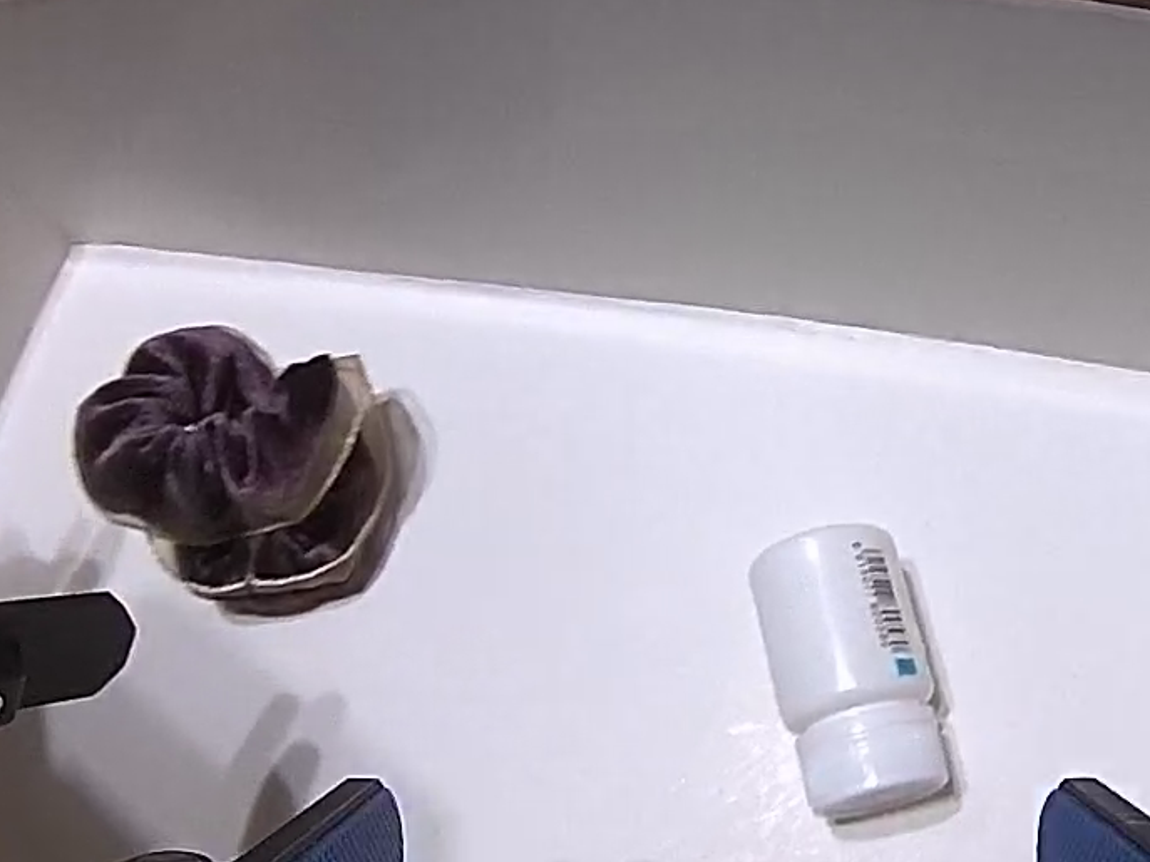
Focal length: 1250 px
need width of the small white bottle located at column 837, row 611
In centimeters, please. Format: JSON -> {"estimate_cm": 2.7}
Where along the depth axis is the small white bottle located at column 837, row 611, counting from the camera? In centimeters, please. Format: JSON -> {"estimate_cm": 21.4}
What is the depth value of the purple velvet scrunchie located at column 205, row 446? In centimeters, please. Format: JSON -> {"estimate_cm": 23.6}
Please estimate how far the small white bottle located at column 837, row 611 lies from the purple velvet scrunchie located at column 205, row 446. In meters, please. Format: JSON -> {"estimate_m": 0.128}
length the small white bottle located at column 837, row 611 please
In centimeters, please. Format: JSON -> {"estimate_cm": 5.0}
